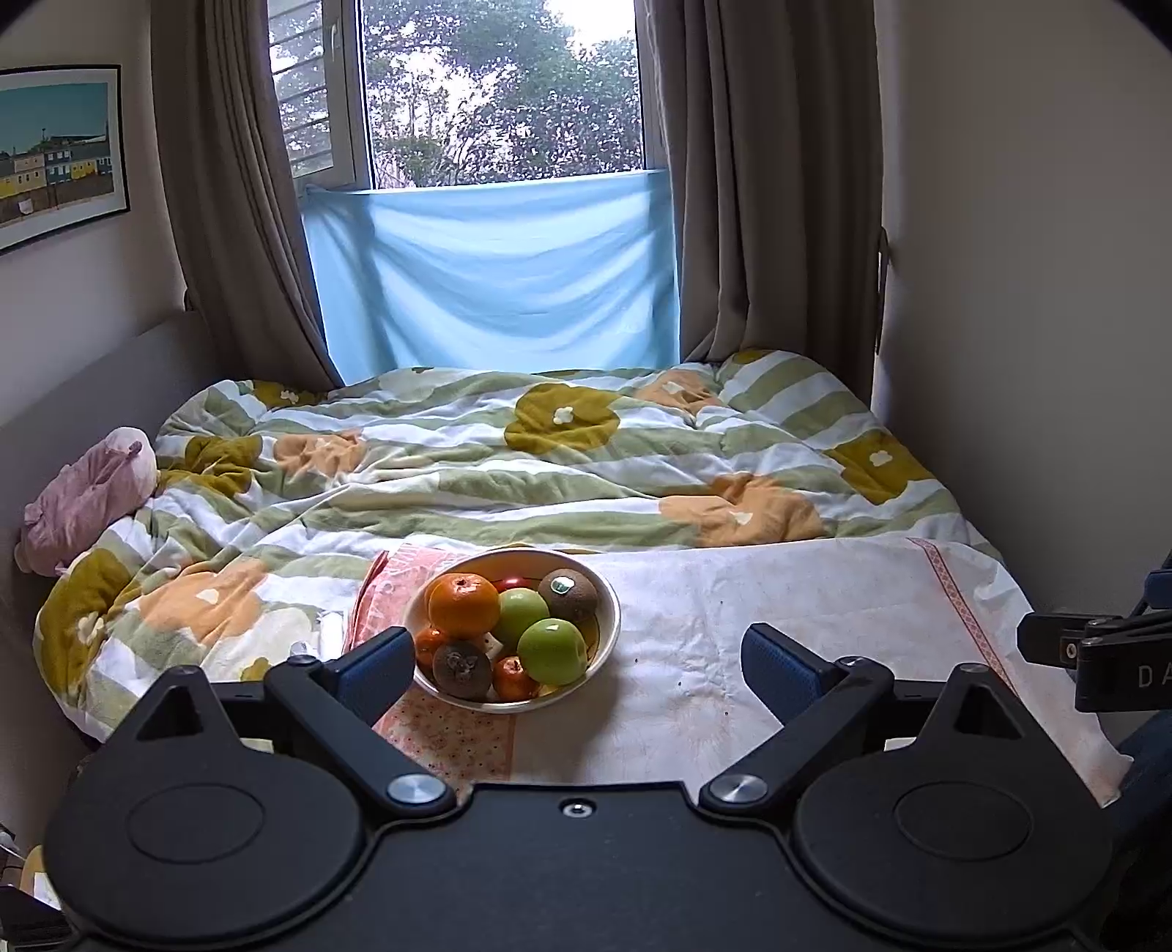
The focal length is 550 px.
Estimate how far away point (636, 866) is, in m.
0.05
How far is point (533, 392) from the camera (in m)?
1.29
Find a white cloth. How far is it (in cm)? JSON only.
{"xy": [684, 635], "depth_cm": 49.4}
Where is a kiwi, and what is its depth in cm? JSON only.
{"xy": [568, 595], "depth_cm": 48.6}
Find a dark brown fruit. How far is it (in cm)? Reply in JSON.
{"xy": [462, 668], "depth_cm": 40.0}
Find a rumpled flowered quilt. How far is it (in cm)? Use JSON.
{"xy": [513, 455], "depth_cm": 115.2}
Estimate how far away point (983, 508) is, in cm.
102.0
